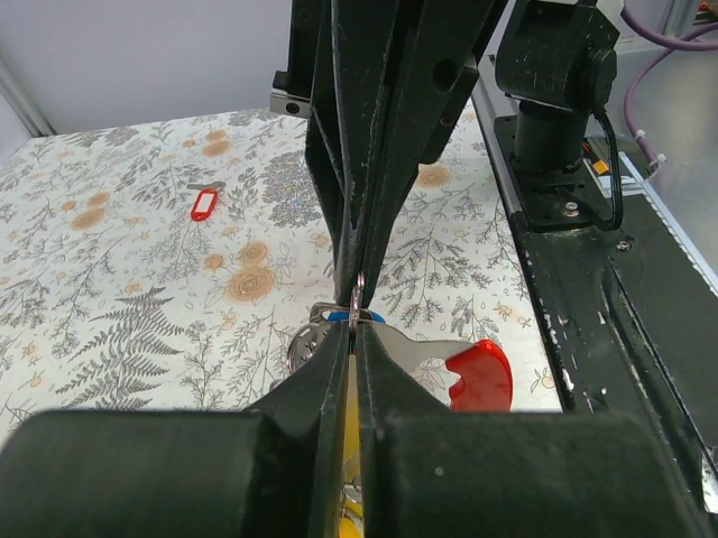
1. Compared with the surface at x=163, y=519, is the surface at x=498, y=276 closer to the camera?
No
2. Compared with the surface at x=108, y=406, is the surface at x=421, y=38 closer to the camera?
Yes
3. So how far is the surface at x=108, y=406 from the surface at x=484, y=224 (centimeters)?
34.4
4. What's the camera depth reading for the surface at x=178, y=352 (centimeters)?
34.9
